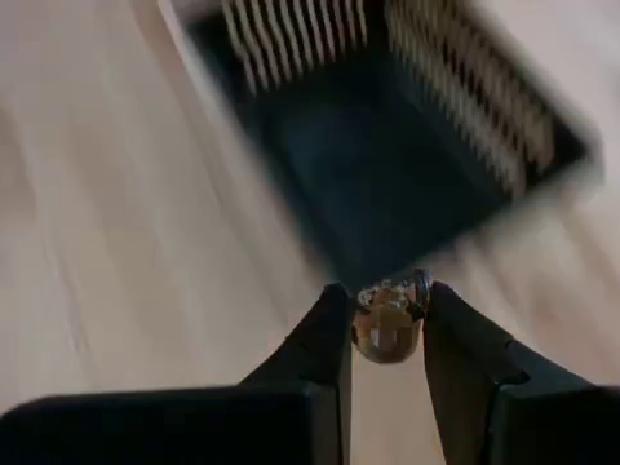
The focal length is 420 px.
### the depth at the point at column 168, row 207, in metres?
Close to 0.226 m.

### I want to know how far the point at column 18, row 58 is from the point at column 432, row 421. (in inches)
Just about 12.3 in.

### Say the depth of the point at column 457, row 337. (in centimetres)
It's 7.3 cm away.

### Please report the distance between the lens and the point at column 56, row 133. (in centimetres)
Roughly 25.3 cm.

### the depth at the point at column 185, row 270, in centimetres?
It's 21.1 cm away.

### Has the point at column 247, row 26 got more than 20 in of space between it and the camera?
nope

